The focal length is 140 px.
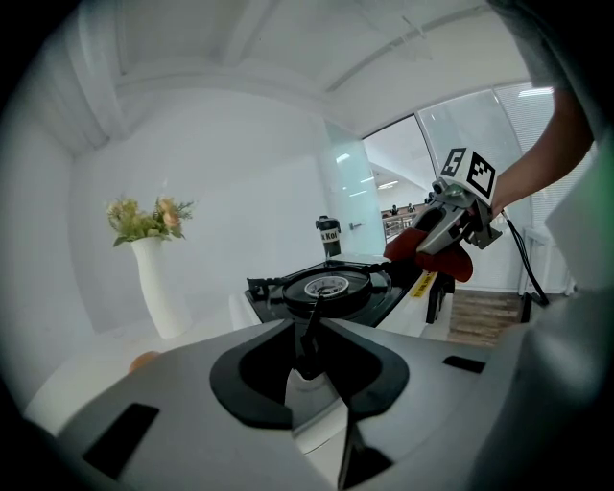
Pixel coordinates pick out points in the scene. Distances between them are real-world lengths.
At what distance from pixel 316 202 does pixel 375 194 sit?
113.7 centimetres

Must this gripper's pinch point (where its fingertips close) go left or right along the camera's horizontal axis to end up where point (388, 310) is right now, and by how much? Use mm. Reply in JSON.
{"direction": "right", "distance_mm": 73}

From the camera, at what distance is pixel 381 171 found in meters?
2.305

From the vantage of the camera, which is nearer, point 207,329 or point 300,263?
point 207,329

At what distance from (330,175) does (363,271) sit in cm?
150.2

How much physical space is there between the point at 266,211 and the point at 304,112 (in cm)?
129.6

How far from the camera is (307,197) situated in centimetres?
130.3

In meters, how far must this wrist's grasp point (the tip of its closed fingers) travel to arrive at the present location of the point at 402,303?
0.094

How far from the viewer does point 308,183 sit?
130.9 centimetres

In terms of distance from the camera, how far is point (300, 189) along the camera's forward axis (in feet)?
4.142

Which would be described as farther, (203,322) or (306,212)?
(306,212)

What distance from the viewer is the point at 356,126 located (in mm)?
1703

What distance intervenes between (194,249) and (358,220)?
5.460 feet

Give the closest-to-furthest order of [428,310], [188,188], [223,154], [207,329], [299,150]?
1. [428,310]
2. [207,329]
3. [188,188]
4. [223,154]
5. [299,150]

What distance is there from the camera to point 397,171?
218.8 centimetres

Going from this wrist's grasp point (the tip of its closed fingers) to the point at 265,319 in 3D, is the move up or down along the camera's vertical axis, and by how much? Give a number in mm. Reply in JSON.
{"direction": "down", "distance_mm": 28}

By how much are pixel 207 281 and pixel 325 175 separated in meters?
1.425

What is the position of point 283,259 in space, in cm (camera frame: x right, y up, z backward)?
(-18.6, -9.4, -116.4)

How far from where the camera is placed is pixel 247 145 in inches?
38.50

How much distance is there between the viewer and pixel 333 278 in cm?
19.1

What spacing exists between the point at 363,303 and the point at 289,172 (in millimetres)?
1296

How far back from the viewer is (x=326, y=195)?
1435mm

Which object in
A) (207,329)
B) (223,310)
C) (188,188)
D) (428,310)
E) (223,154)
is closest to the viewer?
(428,310)

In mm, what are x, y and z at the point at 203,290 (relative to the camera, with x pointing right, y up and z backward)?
(-636, -262, -773)

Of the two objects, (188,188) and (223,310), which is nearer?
(223,310)

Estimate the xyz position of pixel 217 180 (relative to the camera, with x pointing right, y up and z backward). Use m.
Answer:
(-0.622, 0.470, -0.869)

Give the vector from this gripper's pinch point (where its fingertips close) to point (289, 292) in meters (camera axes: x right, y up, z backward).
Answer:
(-0.030, -0.005, -0.071)
